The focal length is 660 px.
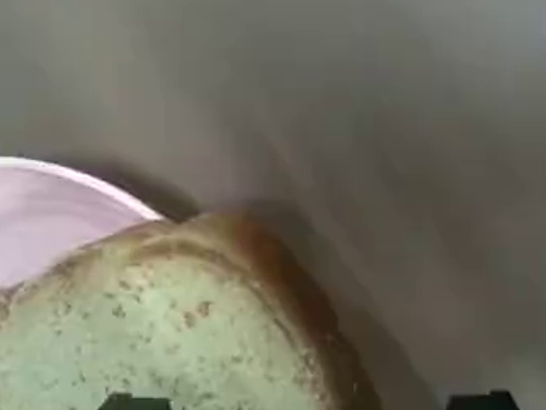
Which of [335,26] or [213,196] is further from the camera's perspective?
[213,196]

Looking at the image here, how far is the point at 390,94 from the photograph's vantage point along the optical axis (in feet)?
0.622

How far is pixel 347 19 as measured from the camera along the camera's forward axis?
19.1 cm

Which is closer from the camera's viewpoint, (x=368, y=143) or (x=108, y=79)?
(x=368, y=143)

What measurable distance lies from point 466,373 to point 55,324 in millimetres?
122

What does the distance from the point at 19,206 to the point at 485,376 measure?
155mm

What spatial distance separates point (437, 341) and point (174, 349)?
7.8 cm

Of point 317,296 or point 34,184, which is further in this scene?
point 34,184

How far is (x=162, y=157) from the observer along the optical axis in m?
0.221

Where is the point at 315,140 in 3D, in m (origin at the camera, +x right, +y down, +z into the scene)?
(0.013, -0.020, 0.201)

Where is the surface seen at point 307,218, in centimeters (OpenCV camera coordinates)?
(1.1, 0.4, 20.5)

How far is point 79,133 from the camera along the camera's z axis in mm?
232

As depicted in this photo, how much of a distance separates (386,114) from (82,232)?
0.338ft

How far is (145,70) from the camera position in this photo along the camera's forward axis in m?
0.219

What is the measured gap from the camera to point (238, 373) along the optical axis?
0.531ft

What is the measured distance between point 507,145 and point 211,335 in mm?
96

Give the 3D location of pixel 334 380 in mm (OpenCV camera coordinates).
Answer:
(15, 42, 157)

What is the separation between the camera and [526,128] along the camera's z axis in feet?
0.578

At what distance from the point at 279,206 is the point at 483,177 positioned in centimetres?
6.4

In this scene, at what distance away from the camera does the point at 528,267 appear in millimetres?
182

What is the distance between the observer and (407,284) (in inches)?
7.73
